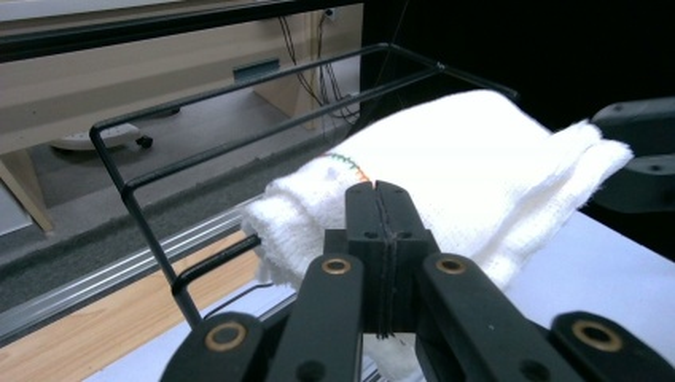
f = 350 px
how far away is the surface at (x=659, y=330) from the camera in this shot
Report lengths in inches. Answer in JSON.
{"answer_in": 14.9}
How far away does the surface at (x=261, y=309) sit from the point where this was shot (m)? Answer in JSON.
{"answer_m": 0.376}
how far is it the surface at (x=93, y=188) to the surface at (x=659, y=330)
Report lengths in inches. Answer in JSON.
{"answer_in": 67.3}
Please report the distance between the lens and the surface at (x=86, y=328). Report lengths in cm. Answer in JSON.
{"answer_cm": 37.0}
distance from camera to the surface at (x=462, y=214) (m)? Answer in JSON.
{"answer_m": 0.106}
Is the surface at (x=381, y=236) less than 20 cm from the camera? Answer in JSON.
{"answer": true}
